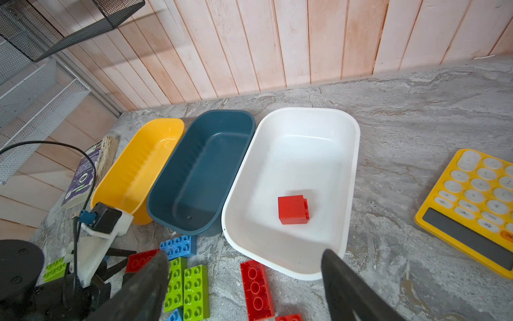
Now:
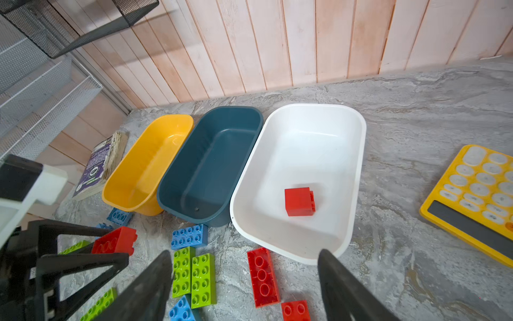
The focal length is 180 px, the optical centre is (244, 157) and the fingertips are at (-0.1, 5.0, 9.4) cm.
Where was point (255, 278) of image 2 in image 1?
[249, 291]
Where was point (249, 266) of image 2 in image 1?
[242, 278]
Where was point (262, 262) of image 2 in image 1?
[255, 274]
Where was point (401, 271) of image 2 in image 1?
[396, 281]
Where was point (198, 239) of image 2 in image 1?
[187, 250]
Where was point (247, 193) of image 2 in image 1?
[239, 201]
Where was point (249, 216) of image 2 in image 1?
[241, 226]
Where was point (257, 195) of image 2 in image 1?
[250, 203]
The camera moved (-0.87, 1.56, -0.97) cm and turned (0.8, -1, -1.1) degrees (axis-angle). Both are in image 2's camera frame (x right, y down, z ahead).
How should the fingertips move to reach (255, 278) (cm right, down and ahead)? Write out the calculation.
Match in image 1: (249, 291)
Lens distortion: small
Corrected for the turn = (249, 291) rotated by (-0.8, 1, 1.1) degrees = (250, 295)
Shift in y = 295 - 278 = 17 px
Pixels from centre = 295 - 157 = 138 px
Depth = (focal length × move down - pixels from centre × move ahead) / shift = (180 × 1.56 - 138 × (-0.97)) / 17 = (280.8 - (-133.86)) / 17 = 414.66 / 17 = 24.4 cm
Right of the camera ≈ 1.6 cm
Down from the camera ≈ 15.5 cm
From the fingertips = (right, down, depth) - fingertips = (1.6, 15.5, 24.4) - (-0.1, 5.0, 9.4) = (1.7, 10.5, 15.0) cm
Between the fingers? no
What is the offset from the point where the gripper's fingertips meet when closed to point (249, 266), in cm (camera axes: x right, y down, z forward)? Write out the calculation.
Match in image 1: (242, 278)
Lens distortion: small
Corrected for the turn = (242, 278) rotated by (-0.8, 1, 1.1) degrees = (243, 282)
Shift in y = 282 - 266 = 16 px
Pixels from centre = 282 - 157 = 125 px
Depth = (focal length × move down - pixels from centre × move ahead) / shift = (180 × 1.56 - 125 × (-0.97)) / 16 = (280.8 - (-121.25)) / 16 = 402.05 / 16 = 25.1 cm
Right of the camera ≈ 0.8 cm
Down from the camera ≈ 14.4 cm
From the fingertips = (right, down, depth) - fingertips = (0.8, 14.4, 25.1) - (-0.1, 5.0, 9.4) = (0.9, 9.4, 15.7) cm
Between the fingers? no
